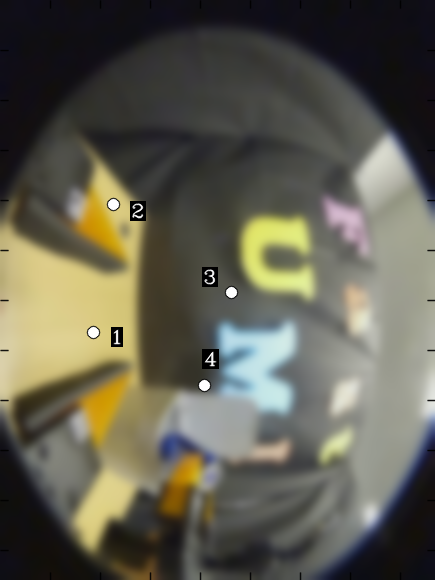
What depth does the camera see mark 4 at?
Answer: The range from the camera to mark 4 is 71 centimeters.
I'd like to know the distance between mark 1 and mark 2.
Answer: Going straight from mark 1 to mark 2 covers 42 centimeters.
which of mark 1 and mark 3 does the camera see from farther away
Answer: As for mark 1 and mark 3, the farther away is mark 3.
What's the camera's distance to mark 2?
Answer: The camera sees mark 2 at a depth of 52 centimeters.
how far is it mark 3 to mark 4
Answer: The straight-line distance between mark 3 and mark 4 is 40 centimeters.
